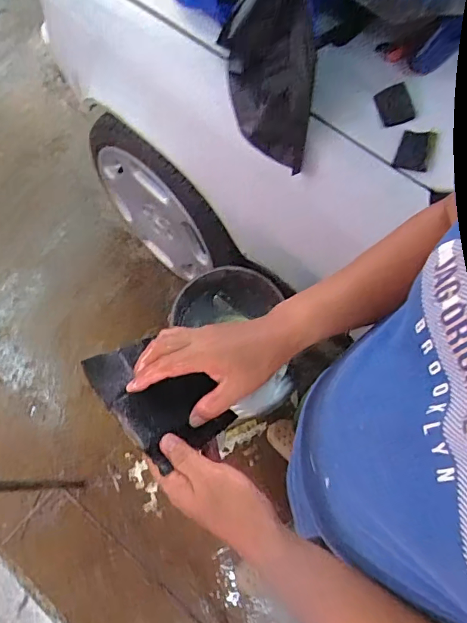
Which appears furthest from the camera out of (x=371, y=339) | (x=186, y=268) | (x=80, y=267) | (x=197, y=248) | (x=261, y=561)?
(x=80, y=267)

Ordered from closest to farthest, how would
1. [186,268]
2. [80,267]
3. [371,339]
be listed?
[371,339] < [186,268] < [80,267]

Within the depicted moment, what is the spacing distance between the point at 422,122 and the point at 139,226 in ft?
2.978

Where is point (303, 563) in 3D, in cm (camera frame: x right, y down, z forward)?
(6.1, 21.8, 40.3)

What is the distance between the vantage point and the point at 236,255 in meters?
1.163

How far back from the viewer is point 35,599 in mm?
671

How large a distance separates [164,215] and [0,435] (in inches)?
34.25

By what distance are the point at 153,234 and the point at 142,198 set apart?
0.427 ft

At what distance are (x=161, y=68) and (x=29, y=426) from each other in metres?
1.142

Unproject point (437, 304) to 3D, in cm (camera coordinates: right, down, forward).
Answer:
(14.8, -0.5, 33.8)

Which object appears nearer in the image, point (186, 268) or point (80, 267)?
point (186, 268)

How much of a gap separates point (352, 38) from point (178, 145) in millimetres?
422

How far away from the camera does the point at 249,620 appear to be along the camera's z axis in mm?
1285

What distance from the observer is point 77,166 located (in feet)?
5.733

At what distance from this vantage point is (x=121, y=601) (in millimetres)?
1247

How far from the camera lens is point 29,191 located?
1.734 m

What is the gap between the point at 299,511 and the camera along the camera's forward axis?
60.2 centimetres

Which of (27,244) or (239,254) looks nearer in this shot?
(239,254)

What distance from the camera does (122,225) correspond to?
5.372 ft

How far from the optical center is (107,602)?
1229 millimetres

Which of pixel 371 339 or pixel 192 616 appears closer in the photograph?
pixel 371 339

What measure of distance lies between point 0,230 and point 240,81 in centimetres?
123.9

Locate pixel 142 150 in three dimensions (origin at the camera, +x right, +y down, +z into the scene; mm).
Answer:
(-216, -383, 1107)
